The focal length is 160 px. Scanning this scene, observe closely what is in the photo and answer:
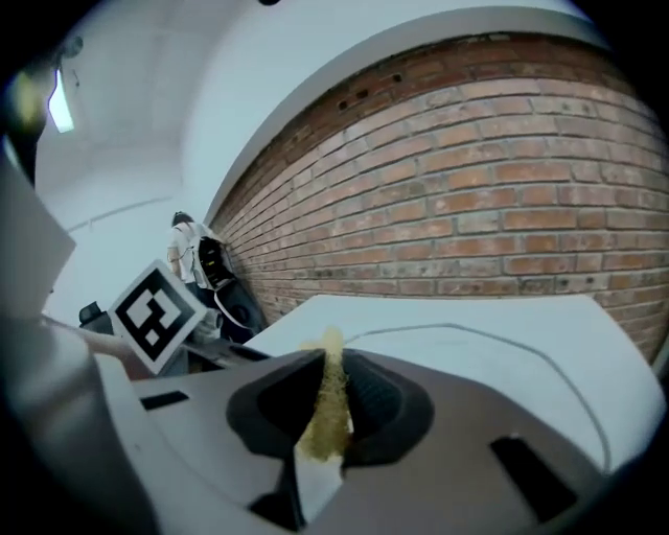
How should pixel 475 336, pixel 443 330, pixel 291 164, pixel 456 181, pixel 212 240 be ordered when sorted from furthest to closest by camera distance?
pixel 212 240
pixel 291 164
pixel 456 181
pixel 443 330
pixel 475 336

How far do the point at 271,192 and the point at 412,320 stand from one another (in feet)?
2.625

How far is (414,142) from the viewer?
0.326 meters

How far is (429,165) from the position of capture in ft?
1.081

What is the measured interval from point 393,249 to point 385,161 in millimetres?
262

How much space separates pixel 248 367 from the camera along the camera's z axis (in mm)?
69

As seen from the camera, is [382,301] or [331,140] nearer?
[382,301]

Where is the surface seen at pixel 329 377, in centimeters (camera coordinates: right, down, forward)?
(-0.4, 7.7, 10.0)

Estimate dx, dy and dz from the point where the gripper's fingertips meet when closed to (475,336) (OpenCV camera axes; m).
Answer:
(0.243, 0.062, 0.097)

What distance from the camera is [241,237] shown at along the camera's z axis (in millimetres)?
1069

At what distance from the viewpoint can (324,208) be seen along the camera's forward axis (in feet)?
1.856

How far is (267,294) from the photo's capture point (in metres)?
1.122

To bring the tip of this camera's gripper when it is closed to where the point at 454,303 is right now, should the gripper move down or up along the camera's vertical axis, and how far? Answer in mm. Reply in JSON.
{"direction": "down", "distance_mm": 24}

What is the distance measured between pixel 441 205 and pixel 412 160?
5.64 inches

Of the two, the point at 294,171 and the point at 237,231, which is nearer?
the point at 294,171

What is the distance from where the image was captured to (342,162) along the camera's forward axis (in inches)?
18.18

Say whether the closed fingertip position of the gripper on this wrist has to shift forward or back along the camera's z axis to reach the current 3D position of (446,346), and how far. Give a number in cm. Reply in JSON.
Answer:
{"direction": "forward", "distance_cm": 10.7}

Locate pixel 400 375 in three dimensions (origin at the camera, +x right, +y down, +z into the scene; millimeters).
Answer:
(32, 52, 66)

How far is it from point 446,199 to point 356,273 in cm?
37.5

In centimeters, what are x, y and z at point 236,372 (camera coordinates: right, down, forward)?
(-4.8, 5.0, 6.1)

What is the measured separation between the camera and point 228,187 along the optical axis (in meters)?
0.826

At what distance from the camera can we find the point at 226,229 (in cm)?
122.9

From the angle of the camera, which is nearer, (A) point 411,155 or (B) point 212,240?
(A) point 411,155

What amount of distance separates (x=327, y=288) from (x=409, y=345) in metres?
0.490

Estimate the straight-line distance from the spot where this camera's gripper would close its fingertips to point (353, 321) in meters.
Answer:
0.271

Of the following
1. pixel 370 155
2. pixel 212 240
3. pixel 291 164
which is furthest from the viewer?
pixel 212 240

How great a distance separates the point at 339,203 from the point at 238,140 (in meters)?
0.559
